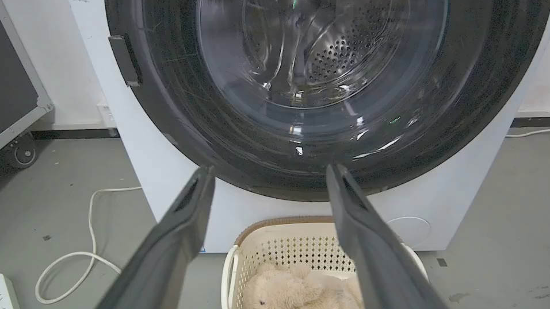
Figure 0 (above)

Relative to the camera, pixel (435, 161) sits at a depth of 38.9 centimetres.
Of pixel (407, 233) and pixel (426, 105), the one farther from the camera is pixel (407, 233).
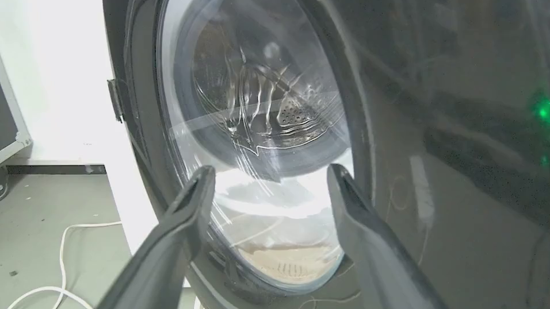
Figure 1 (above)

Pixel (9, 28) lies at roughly 85.8 centimetres from the camera.
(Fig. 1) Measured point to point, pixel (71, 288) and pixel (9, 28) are 83.0 centimetres apart.
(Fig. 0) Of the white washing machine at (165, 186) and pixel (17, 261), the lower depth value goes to the white washing machine at (165, 186).
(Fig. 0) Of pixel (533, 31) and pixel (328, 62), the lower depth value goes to pixel (533, 31).
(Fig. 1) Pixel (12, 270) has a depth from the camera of 70.1 centimetres.
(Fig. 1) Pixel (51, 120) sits 101.4 centimetres from the camera.
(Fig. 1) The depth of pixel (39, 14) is 84.3 centimetres.
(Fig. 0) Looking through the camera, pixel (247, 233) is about 50.9 centimetres away.
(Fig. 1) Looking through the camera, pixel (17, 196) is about 99.2 centimetres away.
